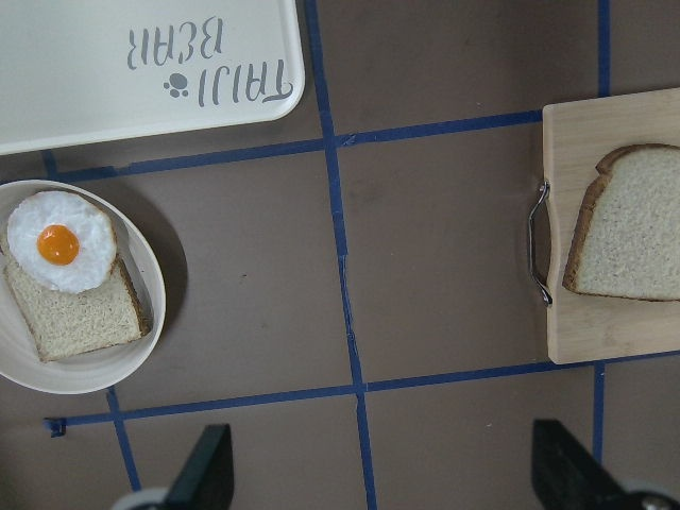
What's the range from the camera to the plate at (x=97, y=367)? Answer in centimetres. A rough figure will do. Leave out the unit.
47
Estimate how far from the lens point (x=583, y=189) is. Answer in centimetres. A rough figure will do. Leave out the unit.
42
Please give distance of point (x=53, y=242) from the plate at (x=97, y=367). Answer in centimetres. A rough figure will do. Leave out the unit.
13
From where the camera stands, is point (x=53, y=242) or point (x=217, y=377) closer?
point (x=53, y=242)
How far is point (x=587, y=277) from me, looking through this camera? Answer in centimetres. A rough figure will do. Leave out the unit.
43
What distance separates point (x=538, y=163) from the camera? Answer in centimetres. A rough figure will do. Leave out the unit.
43
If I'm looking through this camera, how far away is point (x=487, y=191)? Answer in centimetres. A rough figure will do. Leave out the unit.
44
